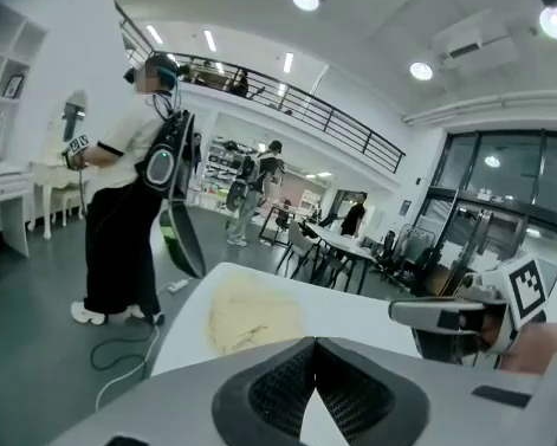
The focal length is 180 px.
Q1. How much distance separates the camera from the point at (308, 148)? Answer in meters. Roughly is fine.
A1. 4.8

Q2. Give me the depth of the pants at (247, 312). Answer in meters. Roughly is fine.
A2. 0.4

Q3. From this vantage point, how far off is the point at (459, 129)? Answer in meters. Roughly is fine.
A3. 3.1

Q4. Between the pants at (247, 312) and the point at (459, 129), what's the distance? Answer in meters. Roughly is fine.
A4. 6.2

